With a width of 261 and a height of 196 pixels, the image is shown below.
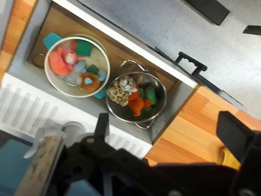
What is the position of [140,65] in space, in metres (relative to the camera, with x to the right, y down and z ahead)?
(0.023, -0.072, 0.443)

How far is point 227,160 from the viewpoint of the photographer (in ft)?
1.452

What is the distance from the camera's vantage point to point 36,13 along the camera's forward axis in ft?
1.111

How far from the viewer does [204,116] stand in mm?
412

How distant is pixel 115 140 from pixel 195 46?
0.711 meters

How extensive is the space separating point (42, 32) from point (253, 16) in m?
0.927

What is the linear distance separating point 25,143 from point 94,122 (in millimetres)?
141

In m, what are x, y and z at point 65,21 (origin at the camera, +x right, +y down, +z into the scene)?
(-0.131, -0.154, 0.404)

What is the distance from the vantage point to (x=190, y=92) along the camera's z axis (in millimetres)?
405

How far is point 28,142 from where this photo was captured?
1.320 feet

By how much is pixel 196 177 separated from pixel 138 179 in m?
0.028

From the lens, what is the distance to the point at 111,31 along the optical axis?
35.5 centimetres

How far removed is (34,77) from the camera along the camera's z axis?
0.392 meters

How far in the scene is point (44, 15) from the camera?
384 mm

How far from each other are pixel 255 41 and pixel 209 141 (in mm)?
757

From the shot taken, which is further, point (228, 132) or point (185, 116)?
point (185, 116)

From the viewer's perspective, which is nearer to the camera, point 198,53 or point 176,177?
point 176,177

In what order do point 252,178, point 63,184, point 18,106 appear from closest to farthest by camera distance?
point 252,178
point 63,184
point 18,106

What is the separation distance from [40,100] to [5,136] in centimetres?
10.2

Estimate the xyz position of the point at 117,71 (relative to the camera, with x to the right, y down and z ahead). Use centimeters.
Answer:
(-3.0, -5.9, 44.8)

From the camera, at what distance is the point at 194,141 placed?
435mm

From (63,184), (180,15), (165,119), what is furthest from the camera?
(180,15)
